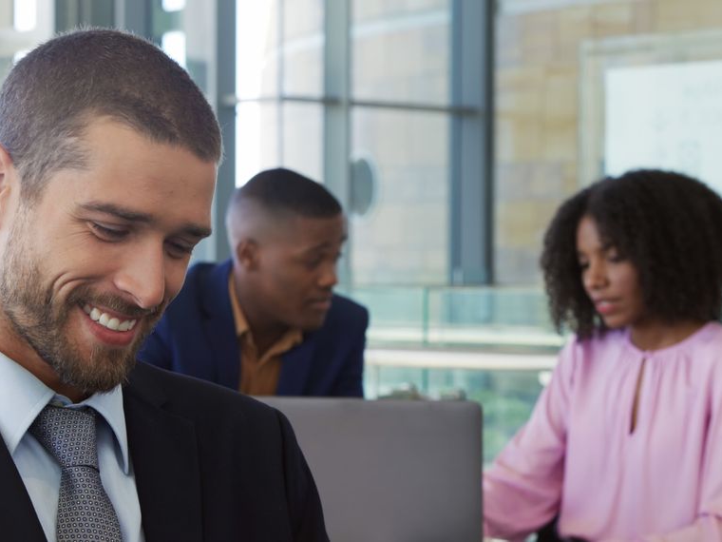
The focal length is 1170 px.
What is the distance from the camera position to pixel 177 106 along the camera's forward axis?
990 mm

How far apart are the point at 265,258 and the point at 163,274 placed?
1779 millimetres

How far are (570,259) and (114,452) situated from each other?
182cm

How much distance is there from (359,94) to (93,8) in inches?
128

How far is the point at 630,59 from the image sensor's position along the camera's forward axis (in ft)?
29.1

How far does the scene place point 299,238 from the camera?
9.01ft

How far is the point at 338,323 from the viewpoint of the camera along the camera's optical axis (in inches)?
108

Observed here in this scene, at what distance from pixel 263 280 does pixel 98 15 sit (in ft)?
11.7

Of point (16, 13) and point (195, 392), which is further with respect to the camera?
point (16, 13)

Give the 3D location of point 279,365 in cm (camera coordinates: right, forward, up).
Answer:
(-18, 264, -21)

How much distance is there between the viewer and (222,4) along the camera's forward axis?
7.19m

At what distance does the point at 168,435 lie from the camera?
3.50 feet

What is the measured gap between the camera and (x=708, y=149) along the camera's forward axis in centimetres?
839

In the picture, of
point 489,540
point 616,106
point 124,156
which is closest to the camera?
point 124,156

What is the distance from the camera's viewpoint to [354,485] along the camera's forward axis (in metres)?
1.50

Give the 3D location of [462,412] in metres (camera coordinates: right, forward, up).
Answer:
(0.13, 1.53, -0.18)

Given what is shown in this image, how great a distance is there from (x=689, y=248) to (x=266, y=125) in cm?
537

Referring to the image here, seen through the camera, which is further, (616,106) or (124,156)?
(616,106)

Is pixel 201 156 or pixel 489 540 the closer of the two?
pixel 201 156

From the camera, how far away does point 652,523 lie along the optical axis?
2.25 meters

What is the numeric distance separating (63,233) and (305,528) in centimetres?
40

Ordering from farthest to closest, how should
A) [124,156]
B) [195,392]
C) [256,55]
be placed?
1. [256,55]
2. [195,392]
3. [124,156]

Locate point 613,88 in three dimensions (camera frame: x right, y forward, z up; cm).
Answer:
(193, 893, 139)
